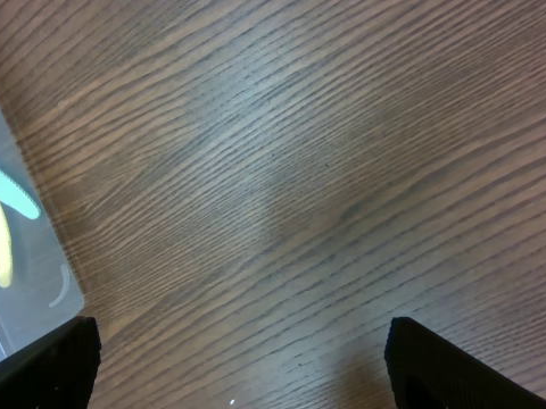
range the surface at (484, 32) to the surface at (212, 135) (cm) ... 17.6
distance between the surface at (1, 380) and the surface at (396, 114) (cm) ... 23.5
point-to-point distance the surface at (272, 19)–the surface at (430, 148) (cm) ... 12.9
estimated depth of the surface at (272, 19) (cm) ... 23.5
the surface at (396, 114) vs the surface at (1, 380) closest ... surface at (1, 380)
